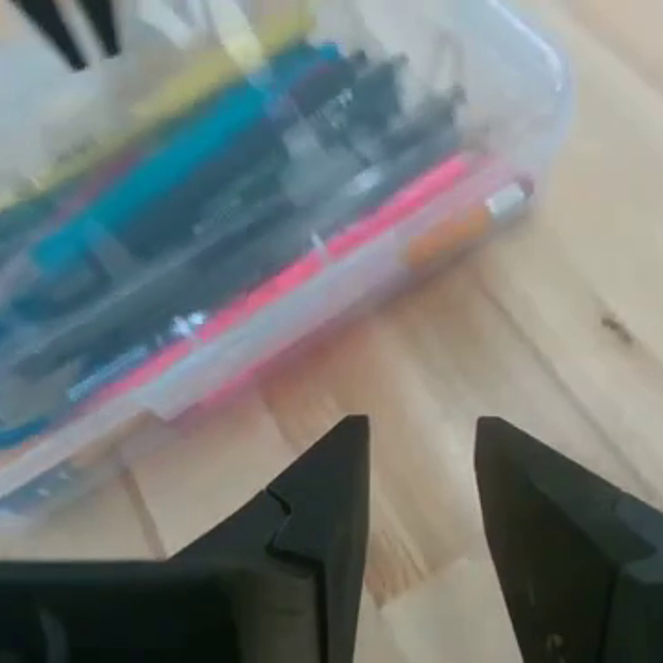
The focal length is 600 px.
- how far away is the box at (144,240) from the camera in this shot
Answer in inches. Number only.
= 7.5
- To center the gripper's aim on the box at (144,240), which vertical direction in the camera picture?
= up
- The box at (144,240) — left of the gripper or not? (yes/no)
= yes
